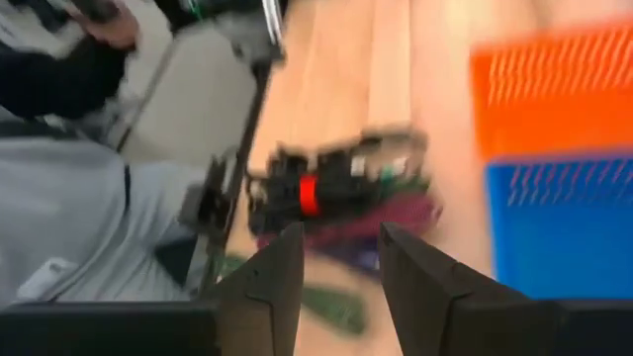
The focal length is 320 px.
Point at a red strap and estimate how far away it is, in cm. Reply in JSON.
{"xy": [309, 202], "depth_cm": 26.7}
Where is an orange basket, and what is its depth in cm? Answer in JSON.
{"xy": [552, 80], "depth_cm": 27.4}
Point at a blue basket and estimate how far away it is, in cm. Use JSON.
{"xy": [561, 199], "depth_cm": 23.2}
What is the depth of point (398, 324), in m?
0.089
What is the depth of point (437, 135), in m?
0.308
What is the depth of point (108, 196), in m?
0.709
